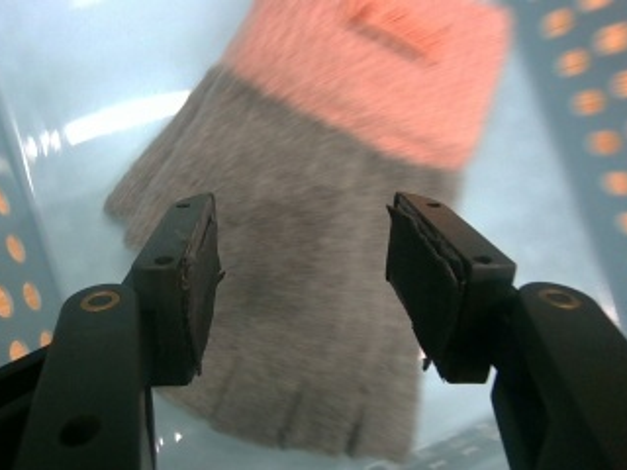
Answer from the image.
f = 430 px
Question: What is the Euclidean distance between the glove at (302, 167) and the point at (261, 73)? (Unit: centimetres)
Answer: 3.2

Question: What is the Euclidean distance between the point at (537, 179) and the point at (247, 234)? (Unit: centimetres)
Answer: 11.9

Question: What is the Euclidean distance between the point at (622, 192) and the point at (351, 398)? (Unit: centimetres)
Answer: 11.8

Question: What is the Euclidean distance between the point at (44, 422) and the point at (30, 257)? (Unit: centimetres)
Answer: 10.0

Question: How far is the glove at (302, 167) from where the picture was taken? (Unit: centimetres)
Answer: 13.4

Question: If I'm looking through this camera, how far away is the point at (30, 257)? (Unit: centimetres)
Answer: 12.7

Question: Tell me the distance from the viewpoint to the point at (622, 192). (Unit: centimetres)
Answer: 15.7

